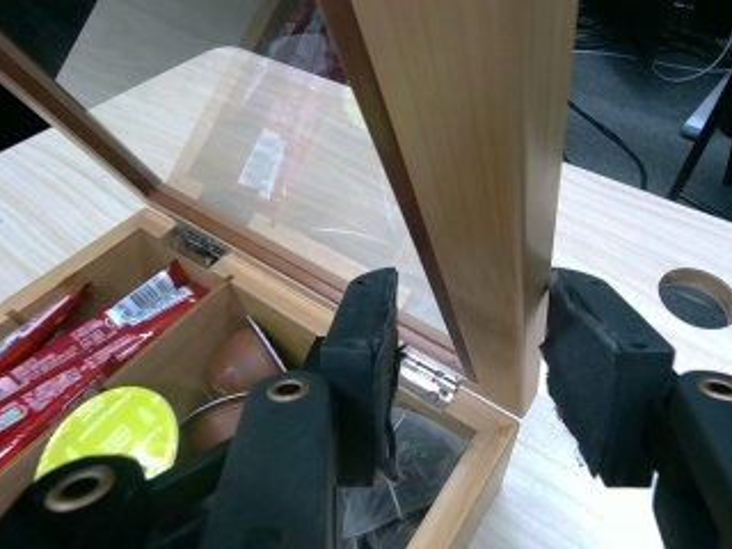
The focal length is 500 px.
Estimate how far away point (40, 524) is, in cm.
4.9
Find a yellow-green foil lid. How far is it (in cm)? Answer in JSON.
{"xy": [122, 424], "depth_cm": 18.6}
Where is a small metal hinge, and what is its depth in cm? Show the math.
Pixel: (431, 383)
Edges: (415, 393), (435, 362)
Apparent size = √((435 − 415)² + (393 − 362)²) = 37 px
Physical size ≈ 1.5 cm
Distance from the camera = focal length × physical size ÷ apparent size = 500 × 1.5 ÷ 37 = 20.3 cm
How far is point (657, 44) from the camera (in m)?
1.51
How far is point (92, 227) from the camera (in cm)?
36.9
